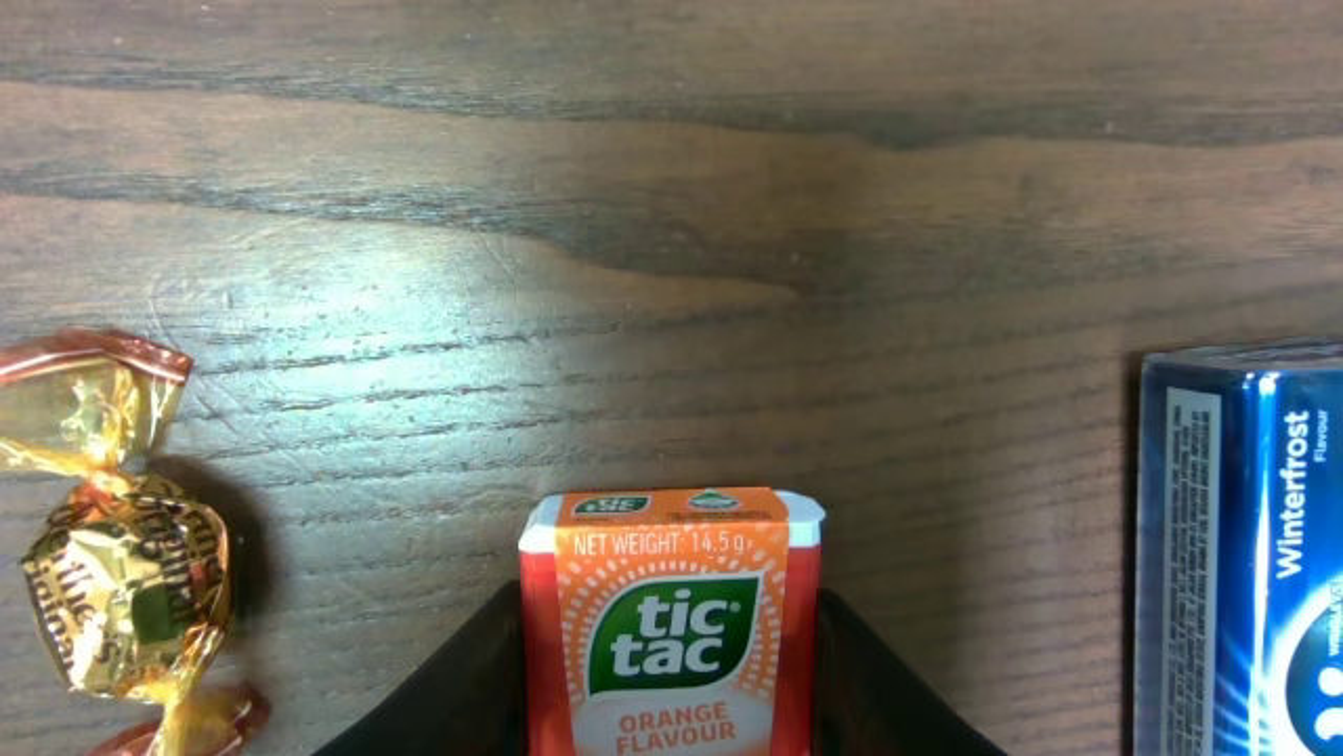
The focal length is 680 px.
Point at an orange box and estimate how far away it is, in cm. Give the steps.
Location: (668, 574)
Endpoints: (523, 621), (815, 621)
Apparent span = 815 - 523 = 292 px
Actual span ≈ 3.6 cm
Depth = focal length · actual span / apparent span = 680 · 3.6 / 292 = 8.4 cm
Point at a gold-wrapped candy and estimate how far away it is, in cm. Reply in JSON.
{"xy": [129, 557], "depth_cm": 8.1}
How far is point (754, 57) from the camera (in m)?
0.096
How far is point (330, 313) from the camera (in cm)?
9.4
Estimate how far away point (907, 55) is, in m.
0.099
